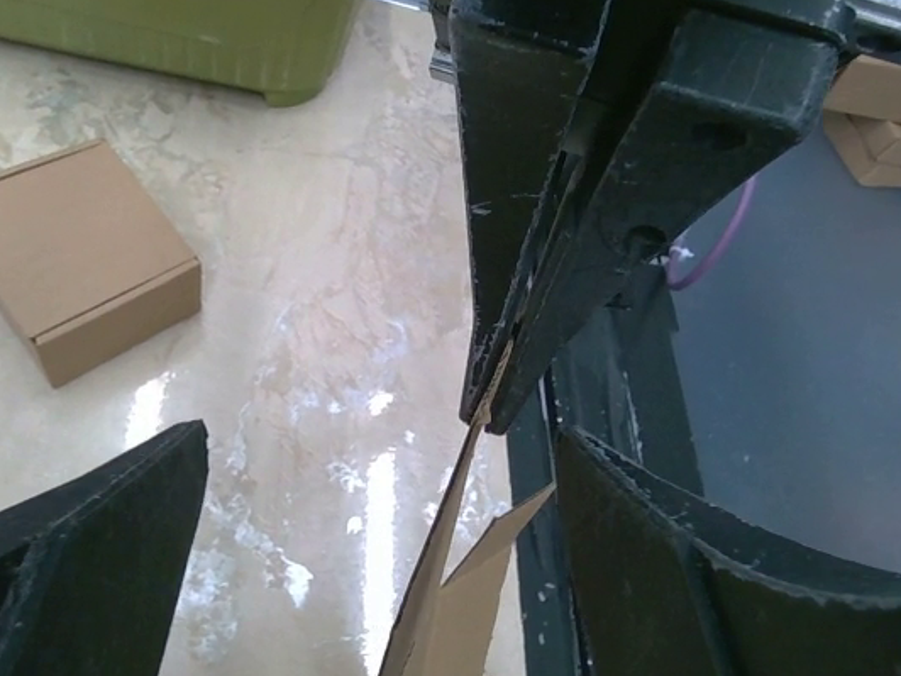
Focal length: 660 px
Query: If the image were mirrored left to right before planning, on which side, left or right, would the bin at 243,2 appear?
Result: Right.
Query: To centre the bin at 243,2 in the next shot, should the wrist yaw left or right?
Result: Left.
